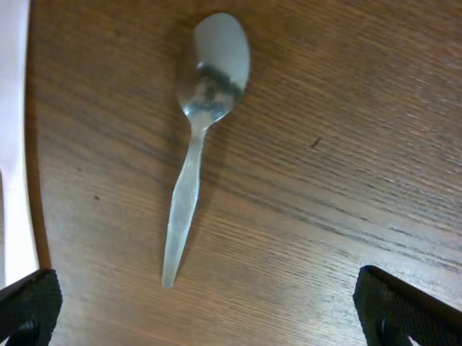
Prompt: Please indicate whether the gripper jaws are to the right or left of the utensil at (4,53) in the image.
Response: Right.

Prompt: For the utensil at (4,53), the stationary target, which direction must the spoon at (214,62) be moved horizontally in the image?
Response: Left.

